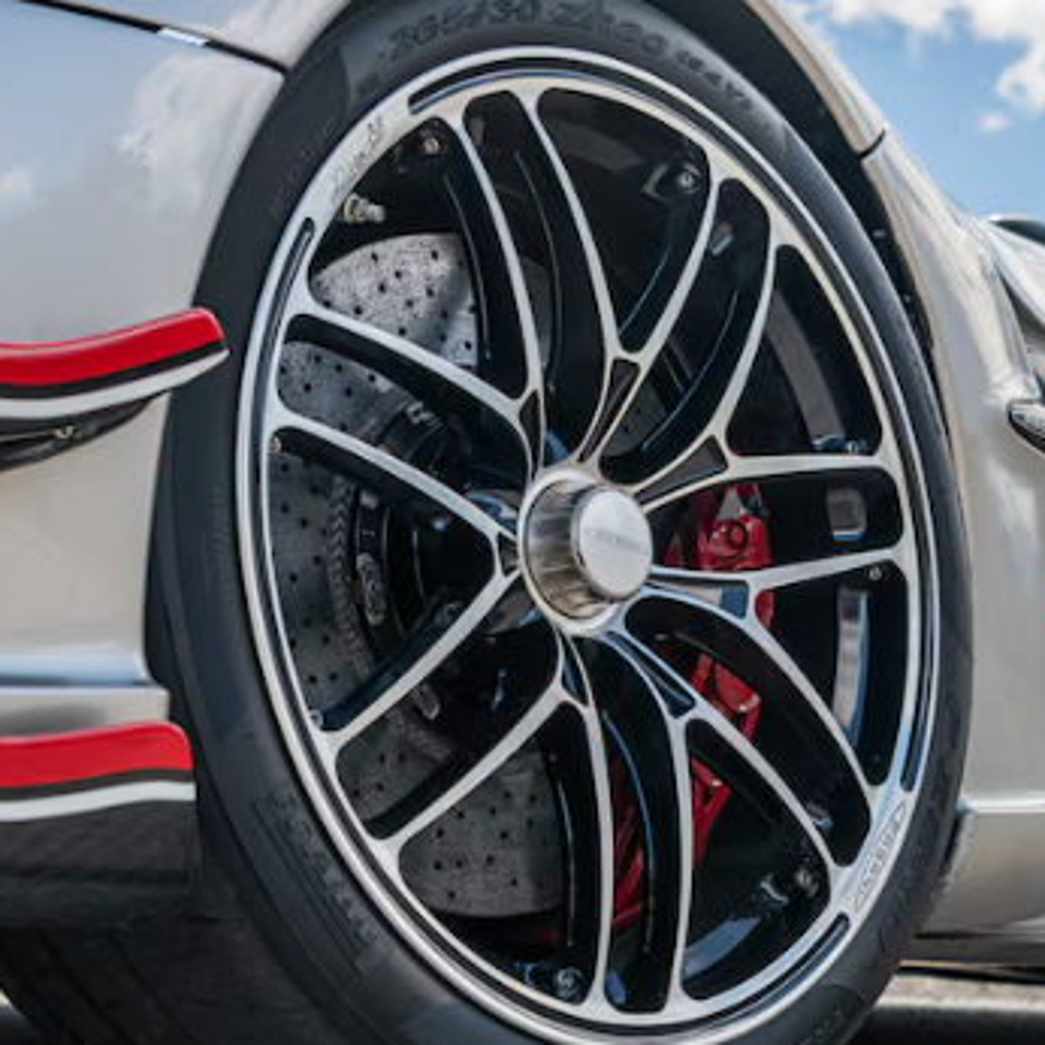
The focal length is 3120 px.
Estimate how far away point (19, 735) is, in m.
1.469
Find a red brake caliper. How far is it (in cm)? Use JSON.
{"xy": [738, 705], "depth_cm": 195.8}
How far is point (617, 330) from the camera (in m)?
1.810
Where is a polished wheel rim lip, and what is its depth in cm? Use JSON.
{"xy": [608, 620], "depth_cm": 174.3}
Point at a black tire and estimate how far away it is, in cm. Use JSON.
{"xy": [273, 862], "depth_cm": 153.8}
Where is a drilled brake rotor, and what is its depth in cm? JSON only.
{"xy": [388, 590], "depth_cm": 173.1}
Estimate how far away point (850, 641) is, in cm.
192.4
